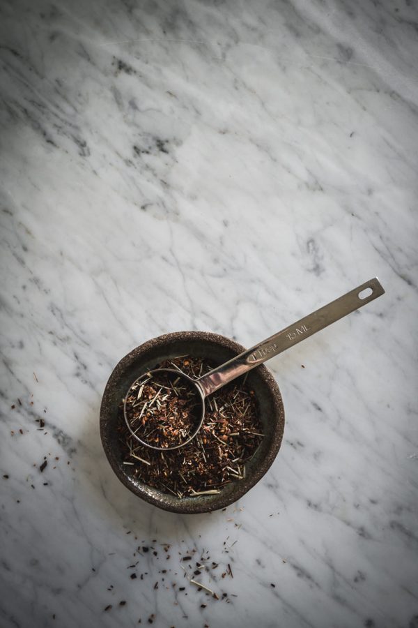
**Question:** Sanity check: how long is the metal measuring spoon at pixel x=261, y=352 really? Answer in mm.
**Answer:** 146 millimeters.

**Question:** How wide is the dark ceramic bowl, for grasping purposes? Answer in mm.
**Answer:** 92 millimeters.

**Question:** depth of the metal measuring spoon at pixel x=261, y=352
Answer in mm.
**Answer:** 317 millimeters.

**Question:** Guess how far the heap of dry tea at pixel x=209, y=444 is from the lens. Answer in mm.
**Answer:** 320 millimeters.

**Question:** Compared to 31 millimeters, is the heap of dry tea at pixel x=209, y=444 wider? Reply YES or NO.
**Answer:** YES.

